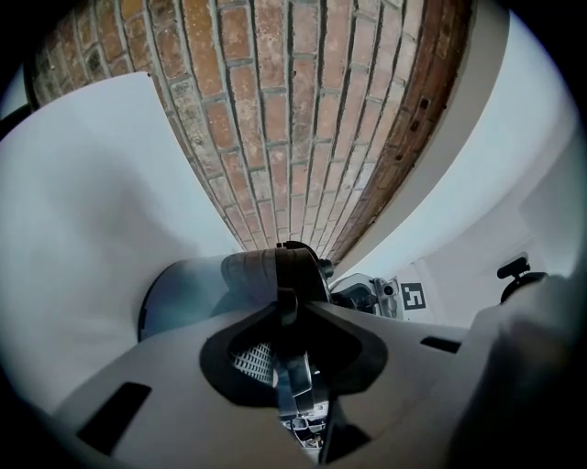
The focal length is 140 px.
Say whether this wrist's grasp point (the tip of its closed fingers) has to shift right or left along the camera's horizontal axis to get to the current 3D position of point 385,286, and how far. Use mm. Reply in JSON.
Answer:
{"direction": "right", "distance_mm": 168}

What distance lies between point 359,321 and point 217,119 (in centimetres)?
37.9

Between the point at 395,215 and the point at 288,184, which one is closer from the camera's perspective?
the point at 288,184

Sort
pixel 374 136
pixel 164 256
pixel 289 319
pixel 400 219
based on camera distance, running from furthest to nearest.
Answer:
pixel 400 219 > pixel 374 136 > pixel 164 256 > pixel 289 319

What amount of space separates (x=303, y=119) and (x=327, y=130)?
0.068 metres

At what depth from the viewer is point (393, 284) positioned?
0.210 m

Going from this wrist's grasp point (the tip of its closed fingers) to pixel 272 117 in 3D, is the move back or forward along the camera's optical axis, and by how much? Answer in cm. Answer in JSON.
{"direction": "forward", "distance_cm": 13.5}

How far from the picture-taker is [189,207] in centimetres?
27.3

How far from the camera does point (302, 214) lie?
1.802 feet

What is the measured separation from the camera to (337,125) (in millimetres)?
273

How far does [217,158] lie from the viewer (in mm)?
297

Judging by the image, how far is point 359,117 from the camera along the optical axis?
10.15 inches

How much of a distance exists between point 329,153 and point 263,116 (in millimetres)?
195

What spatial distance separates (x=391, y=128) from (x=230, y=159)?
44.4 cm

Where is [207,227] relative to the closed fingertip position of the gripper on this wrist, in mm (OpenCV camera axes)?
(-234, -70, 243)

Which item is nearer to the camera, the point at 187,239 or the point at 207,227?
the point at 187,239

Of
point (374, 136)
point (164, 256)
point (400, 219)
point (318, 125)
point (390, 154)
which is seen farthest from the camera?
point (400, 219)

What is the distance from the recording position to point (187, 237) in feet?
0.835

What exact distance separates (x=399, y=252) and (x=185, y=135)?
3.794ft

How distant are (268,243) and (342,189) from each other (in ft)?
1.417

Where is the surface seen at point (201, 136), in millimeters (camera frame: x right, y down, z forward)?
(-197, -218, 243)

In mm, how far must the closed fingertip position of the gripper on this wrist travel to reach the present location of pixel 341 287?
146

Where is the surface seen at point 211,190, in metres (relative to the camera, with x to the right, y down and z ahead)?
(-0.232, -0.128, 0.373)

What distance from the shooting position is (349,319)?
0.069m

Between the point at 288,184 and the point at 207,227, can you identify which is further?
the point at 288,184

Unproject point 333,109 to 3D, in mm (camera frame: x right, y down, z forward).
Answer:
(99, -279, 241)

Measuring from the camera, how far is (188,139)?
0.237 meters
